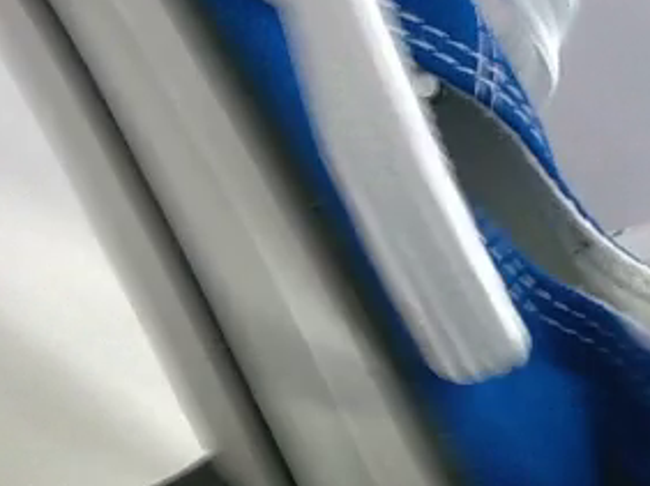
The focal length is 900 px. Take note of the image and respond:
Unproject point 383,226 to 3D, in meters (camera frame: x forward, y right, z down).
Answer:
(0.089, 0.006, -0.002)

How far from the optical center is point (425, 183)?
87 millimetres

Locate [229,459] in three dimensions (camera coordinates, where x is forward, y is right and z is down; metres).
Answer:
(0.103, -0.011, 0.024)

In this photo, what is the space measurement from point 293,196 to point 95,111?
0.022 metres

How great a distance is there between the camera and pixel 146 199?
0.324 ft

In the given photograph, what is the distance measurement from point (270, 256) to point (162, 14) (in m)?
0.026

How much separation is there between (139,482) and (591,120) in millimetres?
443

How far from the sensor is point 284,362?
97 mm

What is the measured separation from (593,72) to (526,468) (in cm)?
61.5

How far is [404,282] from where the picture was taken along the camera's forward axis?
90 mm

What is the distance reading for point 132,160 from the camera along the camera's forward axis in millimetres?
98

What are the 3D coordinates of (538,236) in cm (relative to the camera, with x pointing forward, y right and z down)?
(10.8, 2.6, -0.1)

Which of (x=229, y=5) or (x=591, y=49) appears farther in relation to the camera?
(x=591, y=49)

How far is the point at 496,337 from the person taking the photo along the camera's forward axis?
0.292ft

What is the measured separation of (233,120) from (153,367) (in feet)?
1.287

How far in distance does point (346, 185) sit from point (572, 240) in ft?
0.113

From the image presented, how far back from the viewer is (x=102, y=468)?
1.367 ft

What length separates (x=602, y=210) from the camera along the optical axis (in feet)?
2.395

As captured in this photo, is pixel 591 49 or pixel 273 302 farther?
pixel 591 49

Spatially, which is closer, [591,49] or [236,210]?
[236,210]

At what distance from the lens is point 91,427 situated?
42.8 cm
